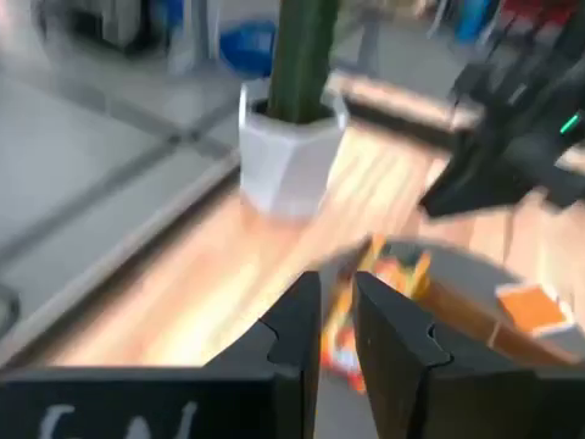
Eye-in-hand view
Which sits in front relative to the camera, the point at (366, 104) or the point at (63, 26)? point at (366, 104)
Between the point at (177, 211) and the point at (9, 54), what's closest to the camera? point at (177, 211)
State how much farther from the camera the point at (155, 138) is than the point at (502, 107). I need it in feet. Round it. Leave out the unit. 6
Quick one: depth of the point at (61, 270)? I need it in feet. Round it. Leave out the unit. 5
I'm wondering how far the point at (9, 54) is from the point at (155, 138). I need it in feet. Round it. Leave out the unit. 5
Estimate how far the point at (63, 26) lies from the point at (502, 107) in the physical scene. I need it in feet. Round it. Leave out the unit. 11
